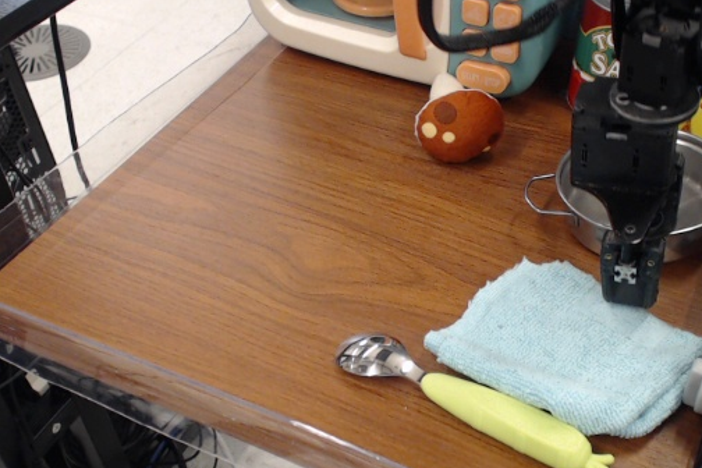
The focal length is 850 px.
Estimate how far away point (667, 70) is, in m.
0.36
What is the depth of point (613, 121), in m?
0.39
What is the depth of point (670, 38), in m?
0.36
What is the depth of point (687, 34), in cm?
35.8
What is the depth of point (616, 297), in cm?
44.3
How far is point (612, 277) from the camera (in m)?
0.43
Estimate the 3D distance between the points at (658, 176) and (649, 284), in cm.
5.4
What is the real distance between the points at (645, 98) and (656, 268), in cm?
8.2
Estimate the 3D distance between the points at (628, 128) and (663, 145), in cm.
1.8
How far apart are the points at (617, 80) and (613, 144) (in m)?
0.03
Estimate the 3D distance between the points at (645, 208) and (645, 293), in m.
0.05
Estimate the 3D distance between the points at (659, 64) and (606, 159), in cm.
5.6
